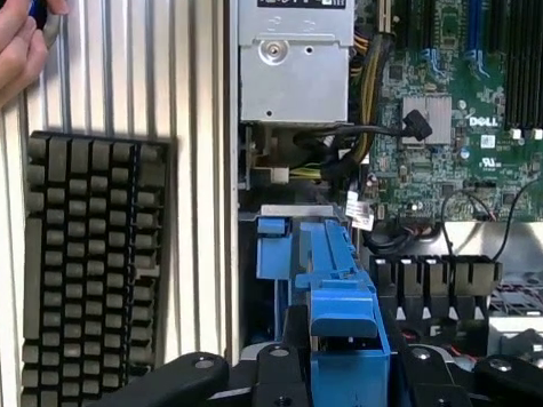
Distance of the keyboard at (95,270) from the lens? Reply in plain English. From where the picture was taken, the keyboard at (95,270) is about 42 centimetres away.
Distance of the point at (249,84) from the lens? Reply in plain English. From where the picture was taken, the point at (249,84) is about 26 centimetres away.
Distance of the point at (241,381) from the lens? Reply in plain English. From where the picture was taken, the point at (241,381) is about 11 centimetres away.
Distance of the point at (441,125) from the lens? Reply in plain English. From where the picture was taken, the point at (441,125) is about 39 centimetres away.
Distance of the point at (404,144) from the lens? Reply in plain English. From where the picture was taken, the point at (404,144) is about 40 centimetres away.
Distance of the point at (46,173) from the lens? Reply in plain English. From where the picture was taken, the point at (46,173) is about 42 centimetres away.
